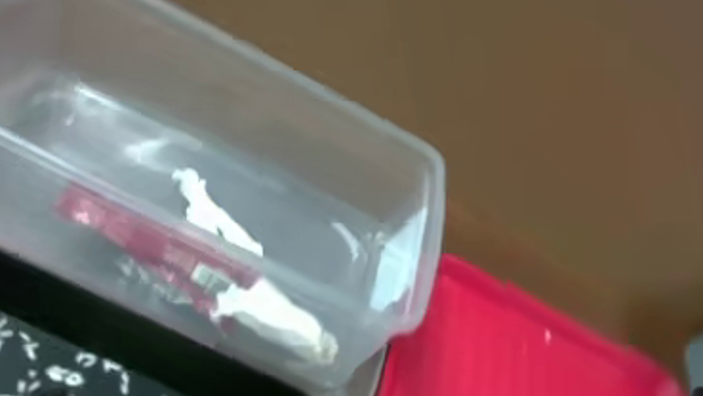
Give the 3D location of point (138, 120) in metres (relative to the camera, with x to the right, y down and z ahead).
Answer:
(-0.168, -0.061, 0.500)

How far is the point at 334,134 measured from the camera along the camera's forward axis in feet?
1.584

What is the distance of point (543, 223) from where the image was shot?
0.627 m

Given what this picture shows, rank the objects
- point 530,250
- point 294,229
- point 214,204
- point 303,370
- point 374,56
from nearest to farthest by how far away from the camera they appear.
point 303,370, point 214,204, point 294,229, point 374,56, point 530,250

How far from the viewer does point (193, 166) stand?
19.44 inches

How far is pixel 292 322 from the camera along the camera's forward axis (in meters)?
0.360

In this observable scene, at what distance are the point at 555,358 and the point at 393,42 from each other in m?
0.311

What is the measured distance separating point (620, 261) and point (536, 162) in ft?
0.491

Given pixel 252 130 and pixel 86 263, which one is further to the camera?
pixel 252 130

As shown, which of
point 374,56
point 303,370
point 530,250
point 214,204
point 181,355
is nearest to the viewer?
point 181,355

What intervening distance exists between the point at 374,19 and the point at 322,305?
1.003ft

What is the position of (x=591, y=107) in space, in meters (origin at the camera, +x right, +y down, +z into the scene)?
(0.216, -0.081, 0.545)

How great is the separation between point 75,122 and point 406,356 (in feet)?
0.990

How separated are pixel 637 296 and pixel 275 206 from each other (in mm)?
409

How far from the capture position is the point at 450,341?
1.585 feet

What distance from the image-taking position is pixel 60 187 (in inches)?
12.60

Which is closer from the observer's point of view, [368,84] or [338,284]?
[338,284]

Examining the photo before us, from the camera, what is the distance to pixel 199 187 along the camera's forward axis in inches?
17.91

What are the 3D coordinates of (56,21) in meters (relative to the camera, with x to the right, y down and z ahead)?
(-0.213, -0.127, 0.458)

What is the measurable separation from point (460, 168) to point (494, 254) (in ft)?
0.301

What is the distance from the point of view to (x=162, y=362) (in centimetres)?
35.5

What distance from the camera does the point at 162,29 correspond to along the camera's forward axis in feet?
1.494
